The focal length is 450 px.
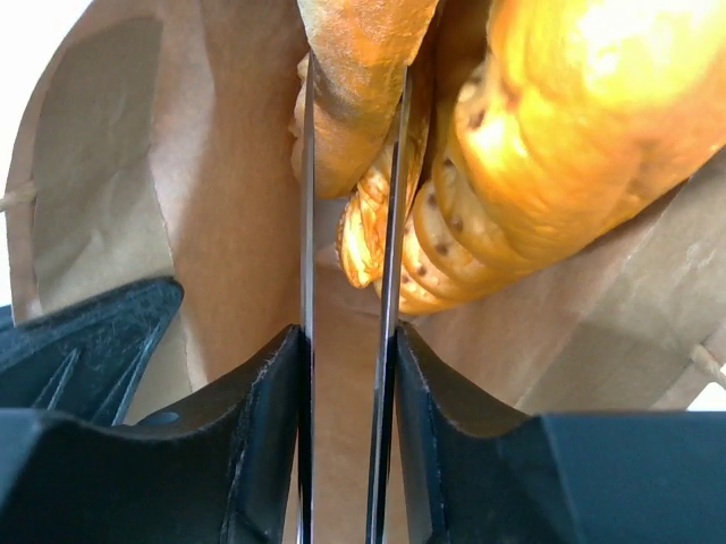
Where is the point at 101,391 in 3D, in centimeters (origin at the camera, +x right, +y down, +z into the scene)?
(-9.4, 4.1, 15.8)

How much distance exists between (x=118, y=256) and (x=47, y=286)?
2.5cm

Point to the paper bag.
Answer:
(228, 227)

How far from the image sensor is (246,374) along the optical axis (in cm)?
9.9

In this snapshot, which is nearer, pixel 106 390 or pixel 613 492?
pixel 613 492

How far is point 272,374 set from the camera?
0.323 ft

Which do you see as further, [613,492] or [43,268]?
[43,268]

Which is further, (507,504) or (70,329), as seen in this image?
(70,329)

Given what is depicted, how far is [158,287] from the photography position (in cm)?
16.9

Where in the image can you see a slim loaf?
[357, 68]

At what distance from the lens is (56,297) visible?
0.475 ft

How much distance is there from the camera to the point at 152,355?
18.0 cm

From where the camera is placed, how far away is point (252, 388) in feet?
0.302

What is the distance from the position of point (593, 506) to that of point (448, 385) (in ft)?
0.197

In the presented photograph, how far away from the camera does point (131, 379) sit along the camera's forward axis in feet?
0.546

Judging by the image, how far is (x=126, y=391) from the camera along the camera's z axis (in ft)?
0.543

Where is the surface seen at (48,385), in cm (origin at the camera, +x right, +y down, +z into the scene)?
(-10.3, 3.6, 14.4)
